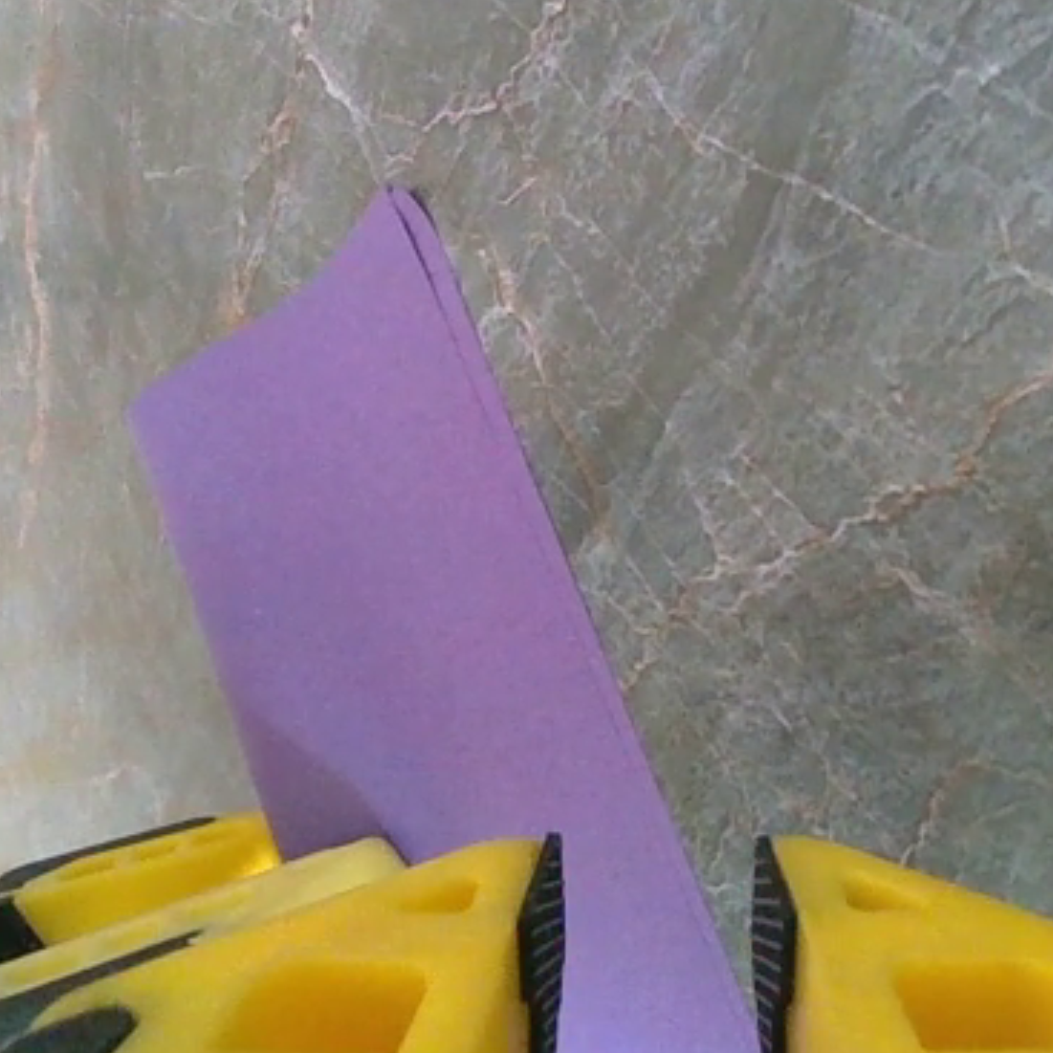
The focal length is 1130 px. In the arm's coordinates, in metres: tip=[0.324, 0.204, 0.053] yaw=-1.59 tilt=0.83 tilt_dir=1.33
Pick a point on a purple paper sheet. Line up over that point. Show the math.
Purple paper sheet: at (405, 649)
Where the gripper would land: (918, 737)
Offset right in the picture ≈ -0.091 m
Offset up in the picture ≈ -0.020 m (measured parallel to the ground, though from here the point appears above the landing spot)
Picture right, in the arm's axes = (cos(yaw), sin(yaw)) = (cos(-1.59), sin(-1.59)) = (-0.019, -1.000)
Picture up, in the arm's axes = (-sin(yaw), cos(yaw)) = (1.000, -0.019)
Move = offset right × picture right + offset up × picture up = -0.091 × (-0.019, -1.000) + (-0.020) × (1.000, -0.019) = (-0.018, 0.091) m
Target = tip + move = (0.324, 0.204) + (-0.018, 0.091) = (0.306, 0.295) m
Length of the move = √((-0.018)² + 0.091²) = 0.093 m
Already lined up (within 0.02 m)? 0.093 ≥ 0.02, so no
